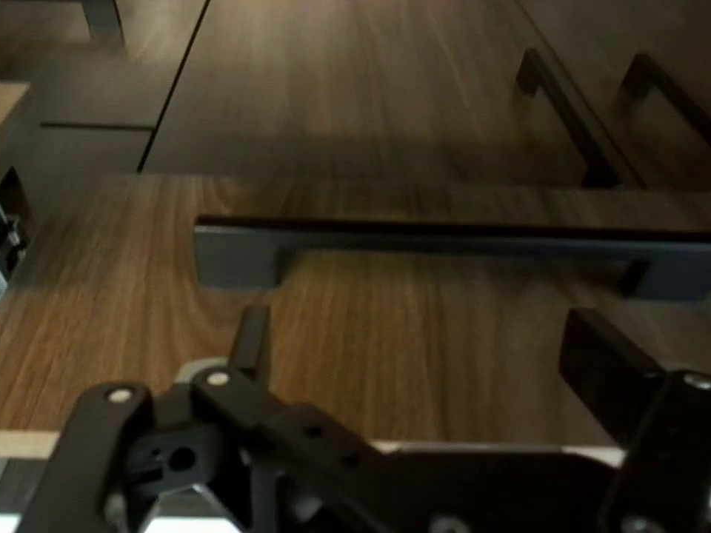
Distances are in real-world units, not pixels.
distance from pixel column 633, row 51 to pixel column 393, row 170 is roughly 39 centimeters
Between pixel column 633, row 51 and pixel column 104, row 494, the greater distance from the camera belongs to pixel column 633, row 51.
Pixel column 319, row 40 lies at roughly 60 centimeters from the camera.
